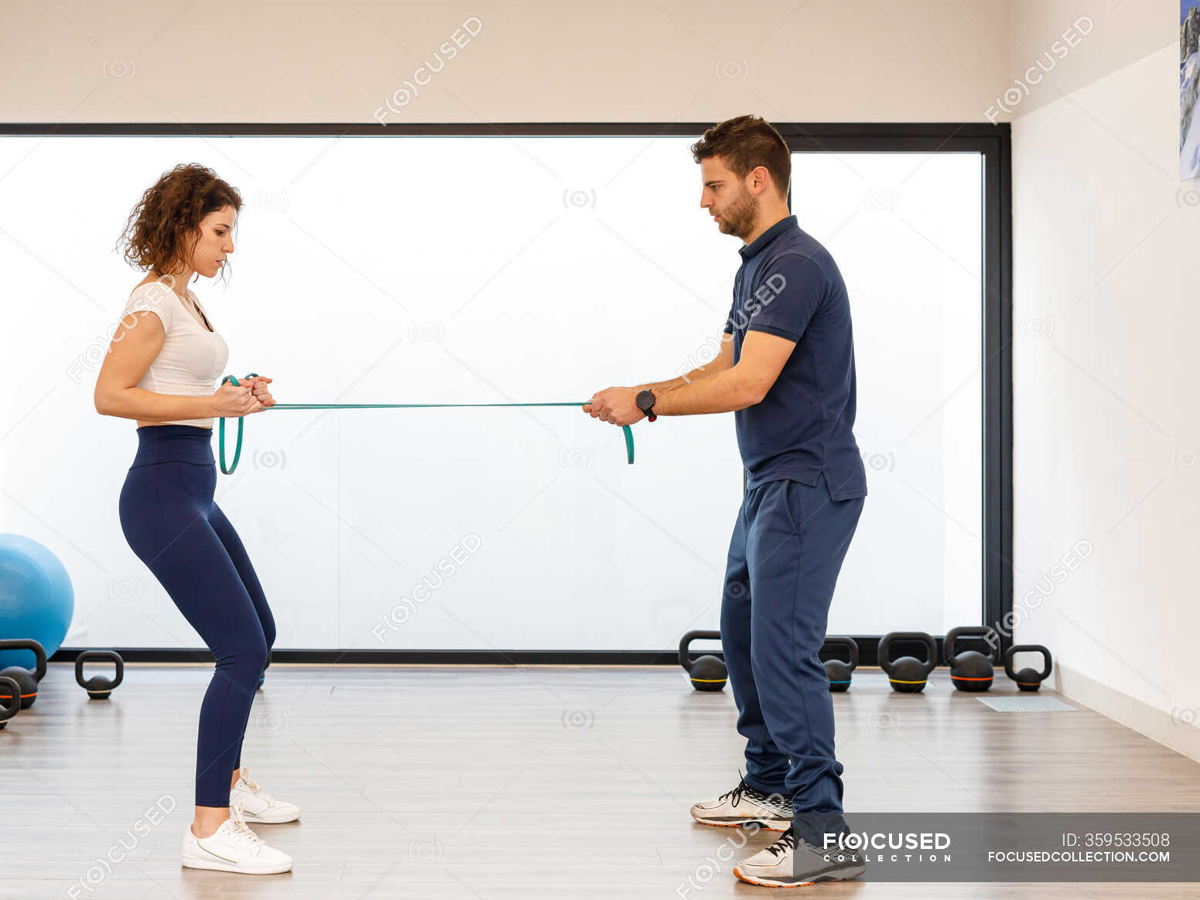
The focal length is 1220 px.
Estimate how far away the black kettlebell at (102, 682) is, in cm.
432.4
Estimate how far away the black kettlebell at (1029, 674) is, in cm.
444.9
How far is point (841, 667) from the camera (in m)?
4.441
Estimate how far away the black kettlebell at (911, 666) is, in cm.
444.9
